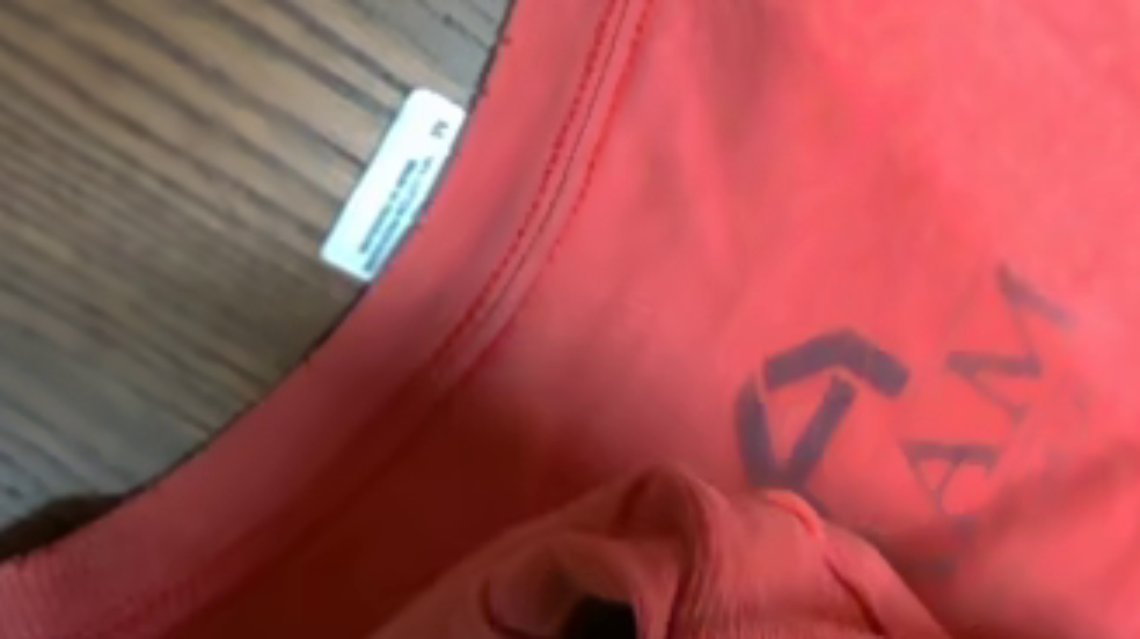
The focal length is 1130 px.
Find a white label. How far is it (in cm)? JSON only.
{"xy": [391, 192], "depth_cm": 18.5}
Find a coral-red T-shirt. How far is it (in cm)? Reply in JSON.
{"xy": [1110, 182], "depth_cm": 22.9}
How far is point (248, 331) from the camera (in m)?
0.181
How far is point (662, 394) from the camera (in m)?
0.204
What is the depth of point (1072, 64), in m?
0.223
